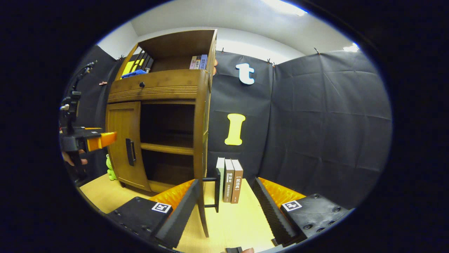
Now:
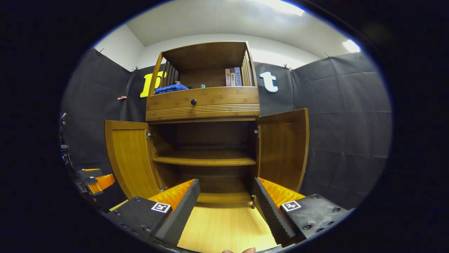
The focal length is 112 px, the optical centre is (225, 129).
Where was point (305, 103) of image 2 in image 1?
[283, 99]
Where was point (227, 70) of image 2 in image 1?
[194, 57]
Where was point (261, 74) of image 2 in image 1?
[237, 65]
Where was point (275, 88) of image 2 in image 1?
[251, 81]
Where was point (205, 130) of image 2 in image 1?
[166, 117]
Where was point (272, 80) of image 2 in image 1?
[248, 72]
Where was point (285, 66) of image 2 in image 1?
[268, 60]
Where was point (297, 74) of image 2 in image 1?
[280, 69]
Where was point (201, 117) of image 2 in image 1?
[146, 99]
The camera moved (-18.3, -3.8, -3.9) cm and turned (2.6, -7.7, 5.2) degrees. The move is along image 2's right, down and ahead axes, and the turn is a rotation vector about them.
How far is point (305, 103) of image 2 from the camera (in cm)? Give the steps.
Match in image 1: (283, 99)
Lens distortion: too large to triangulate
Depth ≈ 93.6 cm
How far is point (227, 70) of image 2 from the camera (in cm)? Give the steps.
Match in image 1: (194, 57)
Lens distortion: too large to triangulate
Depth ≈ 66.2 cm
